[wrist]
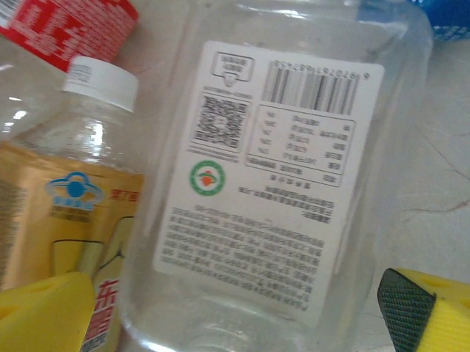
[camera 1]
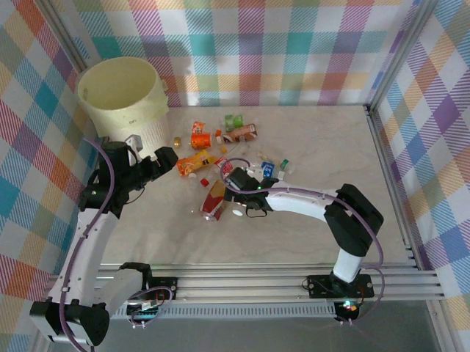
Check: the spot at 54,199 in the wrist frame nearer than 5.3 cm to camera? no
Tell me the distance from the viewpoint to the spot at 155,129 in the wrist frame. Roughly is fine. Maybe 17 cm.
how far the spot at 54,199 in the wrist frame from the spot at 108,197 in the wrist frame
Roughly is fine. approx 2 cm
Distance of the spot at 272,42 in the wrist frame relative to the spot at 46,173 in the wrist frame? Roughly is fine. Looks like 9 cm.
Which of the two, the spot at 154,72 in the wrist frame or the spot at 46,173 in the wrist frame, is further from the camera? I'd go with the spot at 154,72 in the wrist frame.
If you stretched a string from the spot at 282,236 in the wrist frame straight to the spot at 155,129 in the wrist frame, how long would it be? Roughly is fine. About 10 cm.
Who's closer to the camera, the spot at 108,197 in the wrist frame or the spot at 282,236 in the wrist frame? The spot at 282,236 in the wrist frame.
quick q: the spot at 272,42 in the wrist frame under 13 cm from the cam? yes
